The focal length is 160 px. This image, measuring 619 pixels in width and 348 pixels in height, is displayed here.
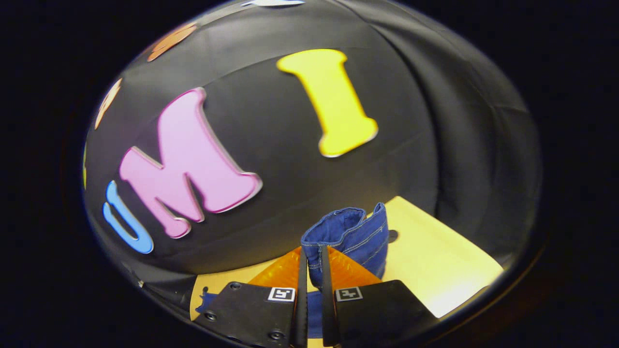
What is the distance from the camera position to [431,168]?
494 millimetres

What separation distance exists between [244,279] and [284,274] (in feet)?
1.772

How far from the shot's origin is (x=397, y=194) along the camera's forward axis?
511 mm

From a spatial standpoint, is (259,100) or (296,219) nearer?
(259,100)

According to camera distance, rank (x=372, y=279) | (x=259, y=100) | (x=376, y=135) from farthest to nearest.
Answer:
(x=376, y=135) > (x=259, y=100) > (x=372, y=279)

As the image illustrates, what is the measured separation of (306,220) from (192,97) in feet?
1.463

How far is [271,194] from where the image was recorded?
1.134ft

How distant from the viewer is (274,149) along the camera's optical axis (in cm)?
31.1

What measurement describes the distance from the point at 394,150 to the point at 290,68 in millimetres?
389

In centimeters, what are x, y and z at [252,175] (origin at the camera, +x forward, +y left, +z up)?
(31.2, 12.2, 0.5)

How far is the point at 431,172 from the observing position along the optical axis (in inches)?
19.77

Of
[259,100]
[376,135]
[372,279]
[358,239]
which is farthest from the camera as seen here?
[376,135]

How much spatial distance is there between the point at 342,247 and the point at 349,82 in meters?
0.376

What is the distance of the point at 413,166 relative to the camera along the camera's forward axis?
47.9 cm

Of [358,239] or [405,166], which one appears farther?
[405,166]

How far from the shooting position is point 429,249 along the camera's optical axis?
257mm

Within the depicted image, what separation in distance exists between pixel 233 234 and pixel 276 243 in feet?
0.437

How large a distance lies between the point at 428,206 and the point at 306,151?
63.7cm

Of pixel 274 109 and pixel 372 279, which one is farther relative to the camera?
pixel 274 109

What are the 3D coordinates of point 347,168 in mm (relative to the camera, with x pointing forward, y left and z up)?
(397, -99, 28)

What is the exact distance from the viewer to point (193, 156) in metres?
0.248

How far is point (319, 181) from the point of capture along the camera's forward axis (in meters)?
0.384

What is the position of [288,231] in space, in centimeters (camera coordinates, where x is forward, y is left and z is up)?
(41.5, 6.0, -17.3)
